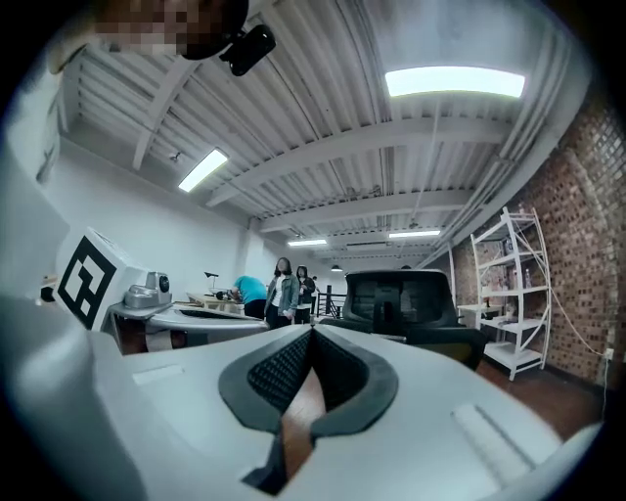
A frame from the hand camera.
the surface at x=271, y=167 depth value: 79.7 inches.
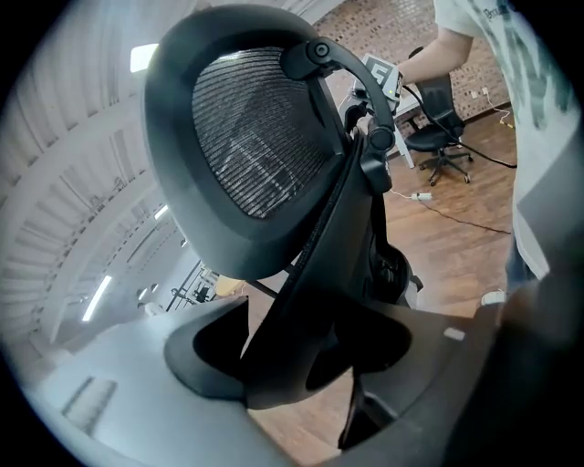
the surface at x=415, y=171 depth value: 54.5 inches.
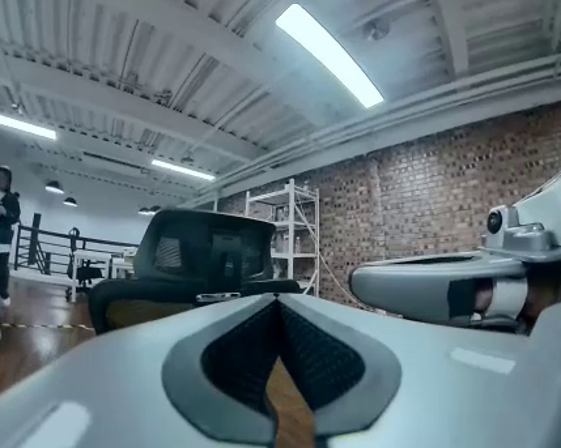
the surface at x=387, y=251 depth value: 88.5 inches.
